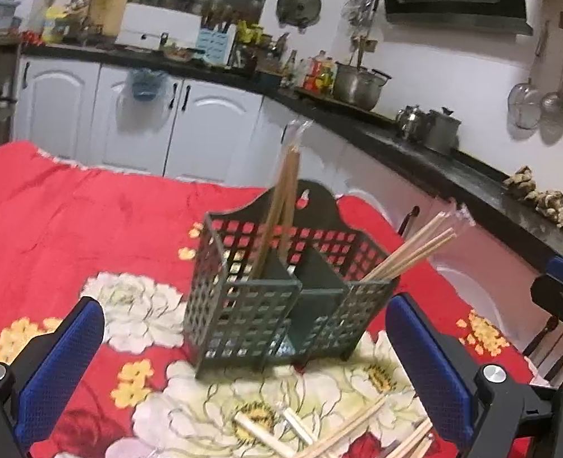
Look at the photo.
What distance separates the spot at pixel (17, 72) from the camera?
The spot at pixel (17, 72) sits about 1139mm away.
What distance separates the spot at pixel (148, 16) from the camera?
The spot at pixel (148, 16) sits about 1703mm away.
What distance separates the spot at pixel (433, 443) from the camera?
The spot at pixel (433, 443) sits about 269mm away.
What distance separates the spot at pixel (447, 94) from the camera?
The spot at pixel (447, 94) sits about 1276mm away.
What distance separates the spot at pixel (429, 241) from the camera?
The spot at pixel (429, 241) sits about 293mm away.
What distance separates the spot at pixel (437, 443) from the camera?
The spot at pixel (437, 443) sits about 270mm away.
